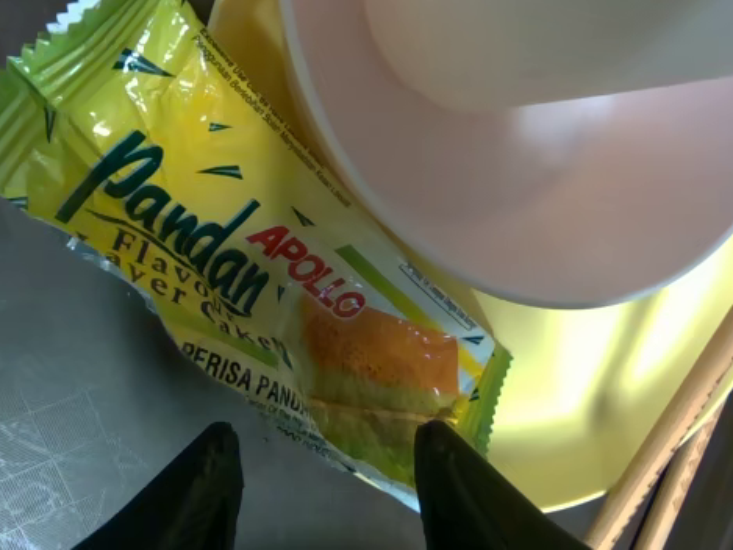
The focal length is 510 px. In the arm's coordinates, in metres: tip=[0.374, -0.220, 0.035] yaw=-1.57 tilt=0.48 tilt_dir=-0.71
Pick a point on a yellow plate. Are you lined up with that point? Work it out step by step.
Yellow plate: pixel (663, 380)
Where the gripper would land: (307, 434)
Error right in the picture ≈ 0.121 m
Error up in the picture ≈ -0.005 m, after correcting for the viewing angle (in raw pixels, the point is above the landing spot)
Picture right, in the arm's axes = (cos(yaw), sin(yaw)) = (cos(-1.57), sin(-1.57)) = (0.001, -1.000)
Picture up, in the arm's axes = (-sin(yaw), cos(yaw)) = (1.000, 0.001)
Move = error right · picture right + error up · picture up = 0.121 · (0.001, -1.000) + (-0.005) · (1.000, 0.001) = (-0.005, -0.121) m
Goal = tip + move = (0.374, -0.220) + (-0.005, -0.121) = (0.369, -0.341) m
Length of the move = √((-0.005)² + (-0.121)²) = 0.121 m
Lined up (within 0.02 m)? 0.121 ≥ 0.02, so no
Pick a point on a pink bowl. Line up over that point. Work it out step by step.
Pink bowl: pixel (554, 161)
Where the gripper would land: (307, 434)
Error right in the picture ≈ 0.074 m
Error up in the picture ≈ 0.060 m
Picture right, in the arm's axes = (cos(yaw), sin(yaw)) = (cos(-1.57), sin(-1.57)) = (0.001, -1.000)
Picture up, in the arm's axes = (-sin(yaw), cos(yaw)) = (1.000, 0.001)
Move = error right · picture right + error up · picture up = 0.074 · (0.001, -1.000) + 0.060 · (1.000, 0.001) = (0.060, -0.074) m
Goal = tip + move = (0.374, -0.220) + (0.060, -0.074) = (0.434, -0.294) m
Length of the move = √(0.060² + (-0.074)²) = 0.095 m
Lined up already (within 0.02 m)? 0.095 ≥ 0.02, so no
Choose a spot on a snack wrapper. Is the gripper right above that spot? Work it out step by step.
Snack wrapper: pixel (227, 285)
Where the gripper would land: (307, 434)
Error right in the picture ≈ -0.015 m
Error up in the picture ≈ 0.030 m
Picture right, in the arm's axes = (cos(yaw), sin(yaw)) = (cos(-1.57), sin(-1.57)) = (0.001, -1.000)
Picture up, in the arm's axes = (-sin(yaw), cos(yaw)) = (1.000, 0.001)
Move = error right · picture right + error up · picture up = -0.015 · (0.001, -1.000) + 0.030 · (1.000, 0.001) = (0.030, 0.015) m
Goal = tip + move = (0.374, -0.220) + (0.030, 0.015) = (0.404, -0.205) m
Length of the move = √(0.030² + 0.015²) = 0.034 m
Lined up (within 0.02 m)? 0.034 ≥ 0.02, so no
